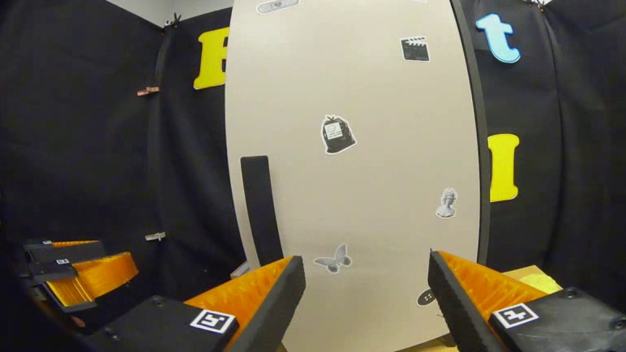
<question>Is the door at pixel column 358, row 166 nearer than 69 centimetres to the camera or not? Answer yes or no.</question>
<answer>Yes.</answer>
